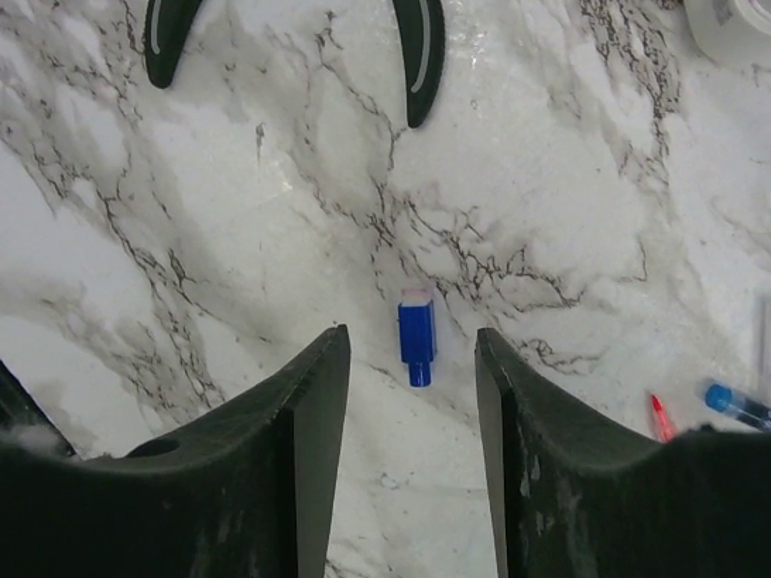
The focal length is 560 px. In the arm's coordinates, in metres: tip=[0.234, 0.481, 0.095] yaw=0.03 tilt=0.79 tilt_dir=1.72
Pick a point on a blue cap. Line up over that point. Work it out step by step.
Blue cap: at (718, 397)
Going straight down, the gripper lands at: (442, 299)
Gap right in the image ≈ 0.104 m
Gap up in the image ≈ -0.036 m
Image right, in the arm's axes = (cos(yaw), sin(yaw)) = (cos(0.03), sin(0.03)) = (1.000, 0.030)
Image up, in the arm's axes = (-sin(yaw), cos(yaw)) = (-0.030, 1.000)
Move = gap right * image right + gap up * image up = 0.104 * (1.000, 0.030) + (-0.036) * (-0.030, 1.000) = (0.105, -0.033) m
Target = tip + move = (0.234, 0.481) + (0.105, -0.033) = (0.339, 0.448) m
Distance to move = sqrt(0.105^2 + (-0.033)^2) = 0.110 m
Lined up already (within 0.02 m)? 0.110 >= 0.02, so no
